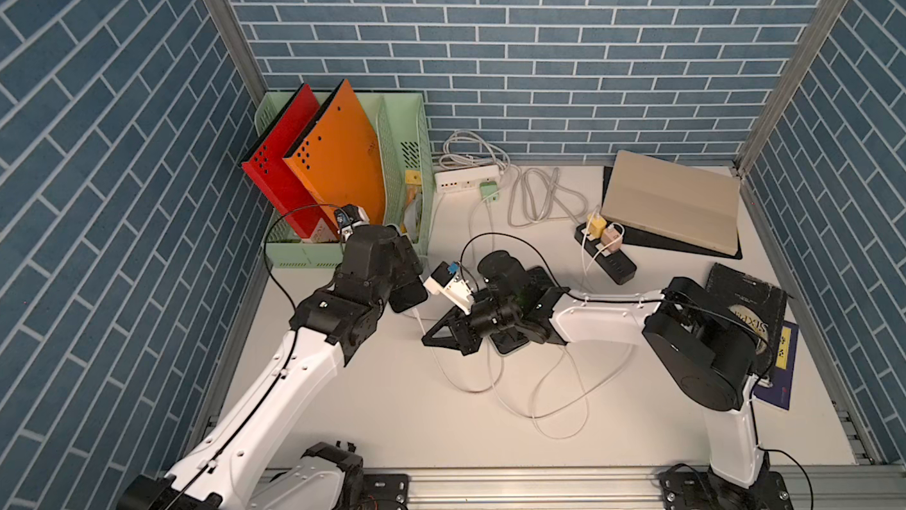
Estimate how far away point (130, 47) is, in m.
0.72
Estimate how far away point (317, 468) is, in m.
0.62
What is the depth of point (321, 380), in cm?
51.6
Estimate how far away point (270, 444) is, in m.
0.45
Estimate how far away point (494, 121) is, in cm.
117.2
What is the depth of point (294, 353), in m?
0.51
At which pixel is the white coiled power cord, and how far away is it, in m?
(533, 192), 1.179 m
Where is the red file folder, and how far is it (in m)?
(266, 167), 0.843 m
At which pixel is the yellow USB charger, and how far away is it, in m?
(595, 224), 1.025 m
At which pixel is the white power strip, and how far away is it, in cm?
(462, 180), 114.9 cm
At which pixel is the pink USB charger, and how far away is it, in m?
(612, 237), 1.000 m
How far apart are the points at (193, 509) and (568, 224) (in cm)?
85.0
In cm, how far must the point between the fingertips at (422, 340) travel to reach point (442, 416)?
14.0
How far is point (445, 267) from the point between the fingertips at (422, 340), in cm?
14.2
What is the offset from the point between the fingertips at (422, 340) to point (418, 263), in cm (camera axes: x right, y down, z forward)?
0.6, -14.4, -7.6
